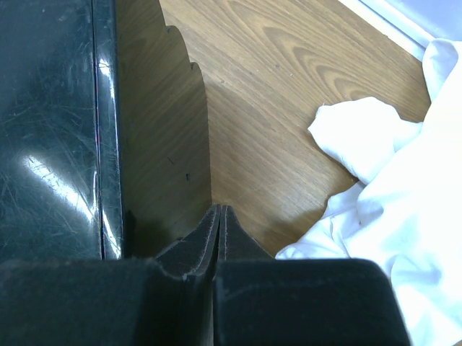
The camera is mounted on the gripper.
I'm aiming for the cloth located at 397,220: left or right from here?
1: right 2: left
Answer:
1
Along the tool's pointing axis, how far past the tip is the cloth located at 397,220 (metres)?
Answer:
0.019 meters.
